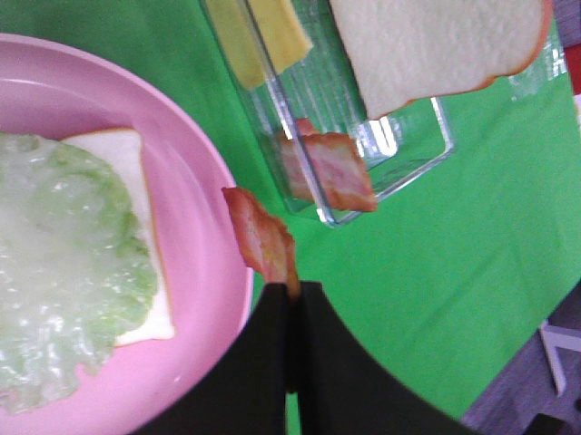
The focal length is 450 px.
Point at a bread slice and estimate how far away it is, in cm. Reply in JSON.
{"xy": [412, 50], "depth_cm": 29.5}
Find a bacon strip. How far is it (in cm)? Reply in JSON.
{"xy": [339, 167], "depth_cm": 22.9}
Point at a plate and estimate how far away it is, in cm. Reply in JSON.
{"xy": [61, 91], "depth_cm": 21.0}
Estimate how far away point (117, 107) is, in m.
0.221
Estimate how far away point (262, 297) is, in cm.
10.6
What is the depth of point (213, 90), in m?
0.275
